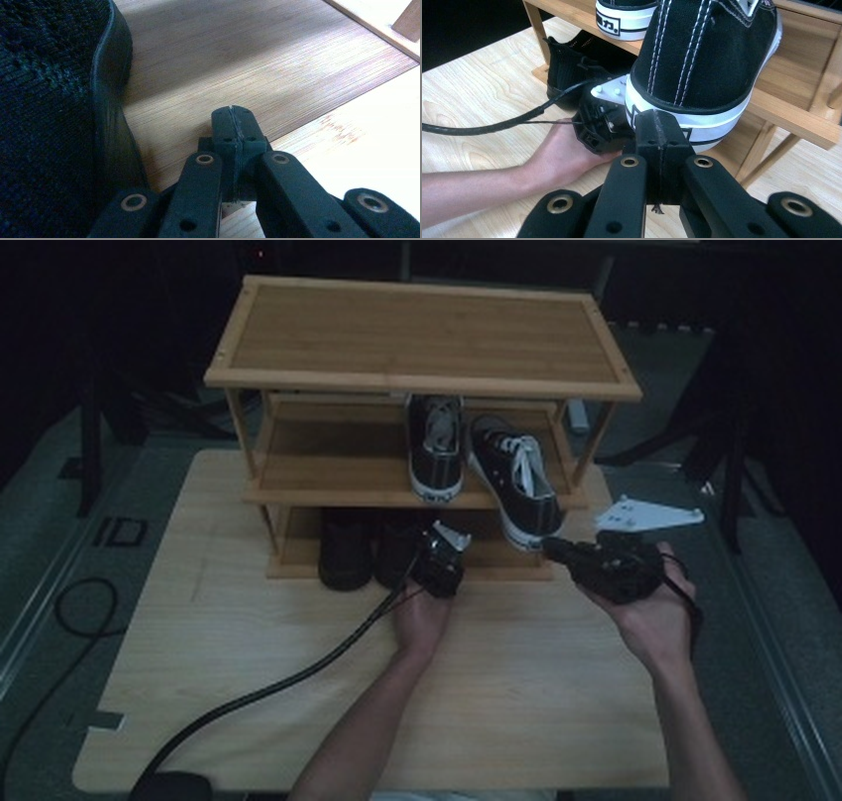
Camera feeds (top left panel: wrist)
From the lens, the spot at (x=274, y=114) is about 4.9in away.
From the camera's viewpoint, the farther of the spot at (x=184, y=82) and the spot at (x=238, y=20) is the spot at (x=238, y=20).
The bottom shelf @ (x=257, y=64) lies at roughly 5.8in from the camera.
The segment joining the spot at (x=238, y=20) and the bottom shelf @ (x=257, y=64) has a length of 2.0in.
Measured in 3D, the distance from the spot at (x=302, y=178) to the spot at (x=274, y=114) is 2.7in.
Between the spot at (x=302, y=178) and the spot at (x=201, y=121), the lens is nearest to the spot at (x=302, y=178).
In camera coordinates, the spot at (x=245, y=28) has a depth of 6.6in.
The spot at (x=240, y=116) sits 3.6in from the camera.
